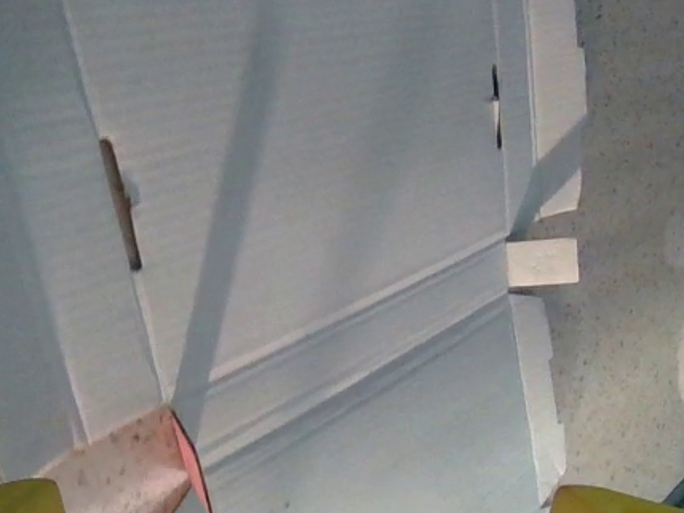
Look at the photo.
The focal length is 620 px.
**Point to the paper box.**
296,226

**distance from camera to point 593,421 in centimeters?**
40.5

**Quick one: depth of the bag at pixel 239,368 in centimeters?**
No bag visible.

